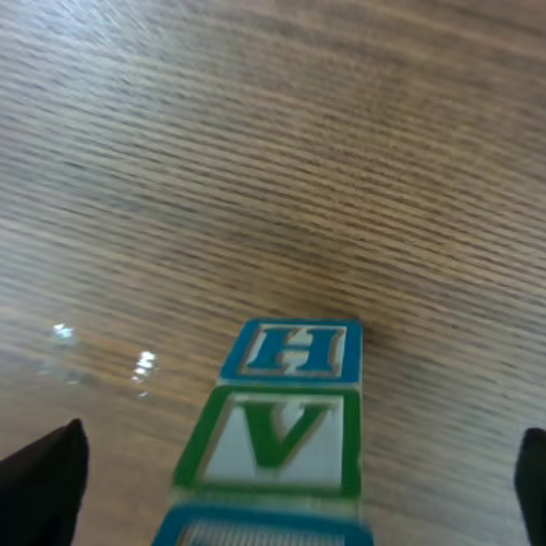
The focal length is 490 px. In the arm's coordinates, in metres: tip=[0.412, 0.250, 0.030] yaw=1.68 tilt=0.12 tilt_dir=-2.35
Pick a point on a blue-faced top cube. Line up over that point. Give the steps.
Blue-faced top cube: pixel (291, 351)
Going straight down, the gripper lands at: (312, 354)
Error right in the picture ≈ -0.004 m
Error up in the picture ≈ 0.010 m
Picture right, in the arm's axes = (cos(yaw), sin(yaw)) = (cos(1.68), sin(1.68)) = (-0.109, 0.994)
Picture up, in the arm's axes = (-sin(yaw), cos(yaw)) = (-0.994, -0.109)
Move = error right * picture right + error up * picture up = -0.004 * (-0.109, 0.994) + 0.010 * (-0.994, -0.109) = (-0.010, -0.005) m
New position = tip + move = (0.412, 0.250) + (-0.010, -0.005) = (0.402, 0.245) m
Distance to move = sqrt((-0.010)^2 + (-0.005)^2) = 0.011 m
Lined up to begin with (within 0.02 m)? 0.011 < 0.02, so yes
